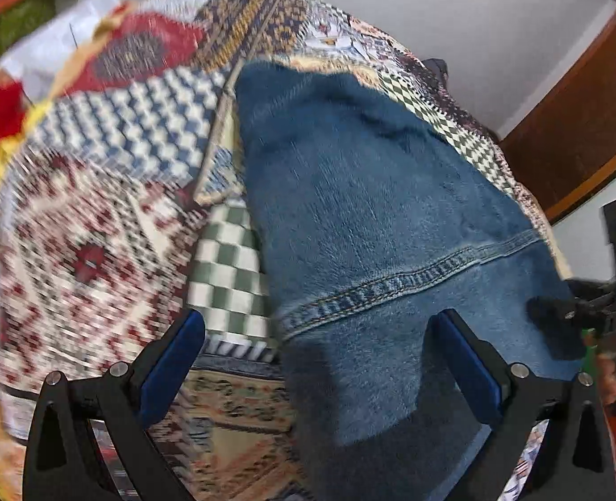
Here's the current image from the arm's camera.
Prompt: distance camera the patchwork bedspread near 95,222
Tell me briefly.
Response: 18.1 centimeters, roughly.

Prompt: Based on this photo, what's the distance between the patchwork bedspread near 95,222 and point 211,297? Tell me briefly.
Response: Just about 12.4 centimeters.

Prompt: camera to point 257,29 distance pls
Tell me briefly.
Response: About 32.1 centimeters from the camera.

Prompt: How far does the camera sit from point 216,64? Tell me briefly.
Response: Looks like 27.9 centimeters.

